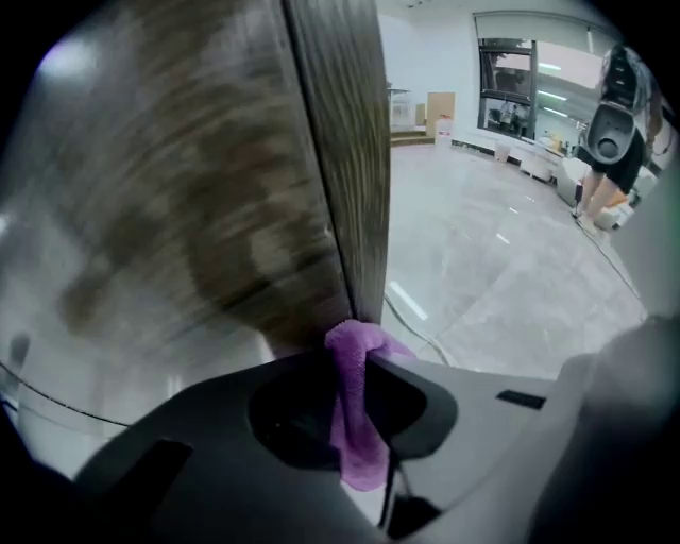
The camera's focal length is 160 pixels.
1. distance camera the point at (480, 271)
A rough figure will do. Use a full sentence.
The depth of the point at (480, 271) is 43 cm.
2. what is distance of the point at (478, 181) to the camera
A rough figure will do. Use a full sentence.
The depth of the point at (478, 181) is 91 cm.
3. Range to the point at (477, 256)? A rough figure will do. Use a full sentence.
The estimated depth of the point at (477, 256) from the camera is 47 cm.
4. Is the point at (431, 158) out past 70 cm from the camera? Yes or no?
yes
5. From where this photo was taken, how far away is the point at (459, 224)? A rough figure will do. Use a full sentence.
Seen from the camera, the point at (459, 224) lies at a depth of 60 cm.
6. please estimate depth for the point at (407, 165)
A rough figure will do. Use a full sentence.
The point at (407, 165) appears at a camera distance of 125 cm.
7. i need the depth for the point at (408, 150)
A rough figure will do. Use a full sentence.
By my estimate, the point at (408, 150) is 173 cm from the camera.
